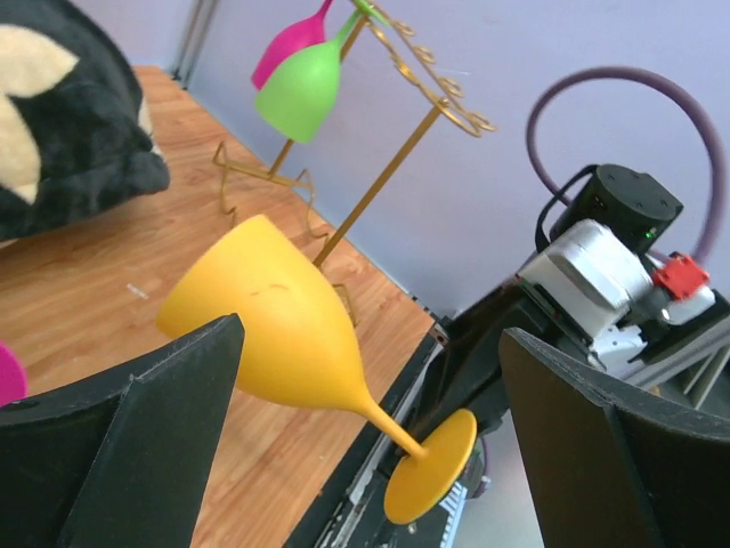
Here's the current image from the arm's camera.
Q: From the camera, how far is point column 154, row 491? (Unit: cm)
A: around 9.3 cm
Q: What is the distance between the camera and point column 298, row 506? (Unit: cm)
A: around 43.6 cm
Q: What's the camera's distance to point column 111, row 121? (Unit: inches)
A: around 14.7 in
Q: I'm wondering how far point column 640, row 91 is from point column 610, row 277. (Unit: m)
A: around 0.536 m
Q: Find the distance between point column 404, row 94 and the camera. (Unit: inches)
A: around 29.6 in
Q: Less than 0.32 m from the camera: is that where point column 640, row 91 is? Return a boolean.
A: false
